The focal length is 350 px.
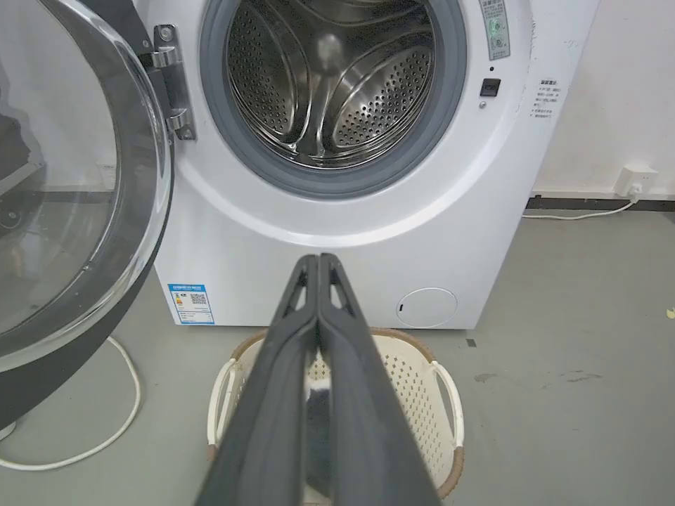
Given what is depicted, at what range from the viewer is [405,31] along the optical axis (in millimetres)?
701

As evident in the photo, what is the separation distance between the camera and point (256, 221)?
1.815 feet

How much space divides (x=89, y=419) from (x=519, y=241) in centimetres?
109.8

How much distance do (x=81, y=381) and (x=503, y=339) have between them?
0.829 metres

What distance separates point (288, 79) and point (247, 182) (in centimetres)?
37.4

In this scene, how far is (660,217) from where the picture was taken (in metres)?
1.138

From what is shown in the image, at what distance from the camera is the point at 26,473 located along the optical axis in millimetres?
490

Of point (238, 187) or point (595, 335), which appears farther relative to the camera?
point (595, 335)

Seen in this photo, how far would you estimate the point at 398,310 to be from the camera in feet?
2.192

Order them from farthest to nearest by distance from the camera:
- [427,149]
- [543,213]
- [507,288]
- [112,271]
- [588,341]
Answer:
[543,213], [507,288], [588,341], [427,149], [112,271]

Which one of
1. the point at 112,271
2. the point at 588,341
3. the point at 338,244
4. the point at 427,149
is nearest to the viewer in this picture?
the point at 112,271

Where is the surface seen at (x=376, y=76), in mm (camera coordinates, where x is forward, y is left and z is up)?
(752, -86, 393)

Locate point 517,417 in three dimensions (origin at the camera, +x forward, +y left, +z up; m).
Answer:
(0.595, -0.308, -0.284)

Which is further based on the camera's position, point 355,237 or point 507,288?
point 507,288

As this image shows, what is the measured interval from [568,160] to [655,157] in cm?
28.6

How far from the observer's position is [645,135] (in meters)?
1.015

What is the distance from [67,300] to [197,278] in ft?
1.015

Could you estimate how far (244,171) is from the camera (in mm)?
509

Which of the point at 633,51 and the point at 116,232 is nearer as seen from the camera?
the point at 116,232

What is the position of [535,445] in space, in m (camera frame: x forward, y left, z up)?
(0.557, -0.319, -0.312)

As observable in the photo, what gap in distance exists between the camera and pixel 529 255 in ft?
3.167

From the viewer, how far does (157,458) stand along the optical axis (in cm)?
51.9
